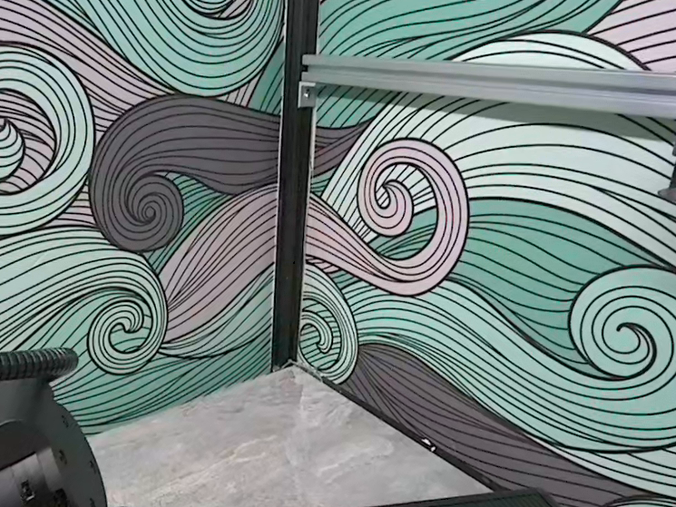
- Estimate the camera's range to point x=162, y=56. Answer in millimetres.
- I'd estimate 715 millimetres.
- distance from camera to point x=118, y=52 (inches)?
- About 26.5 inches.
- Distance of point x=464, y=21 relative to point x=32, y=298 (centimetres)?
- The distance is about 55.0 centimetres.
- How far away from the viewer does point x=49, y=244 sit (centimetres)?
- Depth: 65.7 centimetres.
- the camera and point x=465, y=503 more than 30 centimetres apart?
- yes
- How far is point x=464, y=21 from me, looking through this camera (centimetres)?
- Somewhere near 70.8 centimetres.
